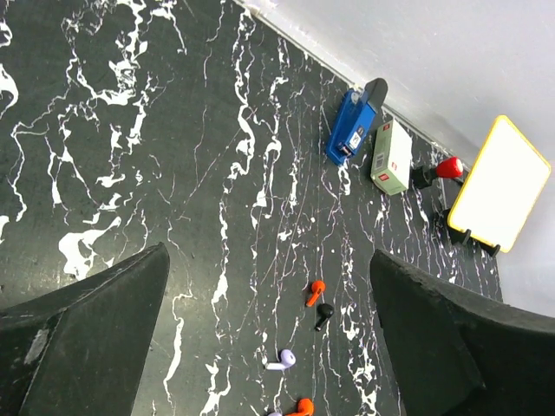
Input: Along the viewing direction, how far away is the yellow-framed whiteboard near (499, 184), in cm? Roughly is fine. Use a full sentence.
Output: In this image, the depth of the yellow-framed whiteboard near (499, 184) is roughly 64 cm.
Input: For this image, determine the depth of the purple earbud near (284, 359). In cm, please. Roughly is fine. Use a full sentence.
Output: The purple earbud near (284, 359) has a depth from the camera of 33 cm.
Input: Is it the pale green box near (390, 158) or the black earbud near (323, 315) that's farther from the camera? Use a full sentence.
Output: Seen from the camera, of the pale green box near (390, 158) and the black earbud near (323, 315) the further one is the pale green box.
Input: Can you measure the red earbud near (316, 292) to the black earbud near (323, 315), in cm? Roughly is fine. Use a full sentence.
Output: distance from the red earbud near (316, 292) to the black earbud near (323, 315) is roughly 3 cm
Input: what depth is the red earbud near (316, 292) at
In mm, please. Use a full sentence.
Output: Looking through the camera, the red earbud near (316, 292) is about 381 mm away.
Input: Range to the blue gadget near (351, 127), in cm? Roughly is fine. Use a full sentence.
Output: The distance from the camera to the blue gadget near (351, 127) is 46 cm.
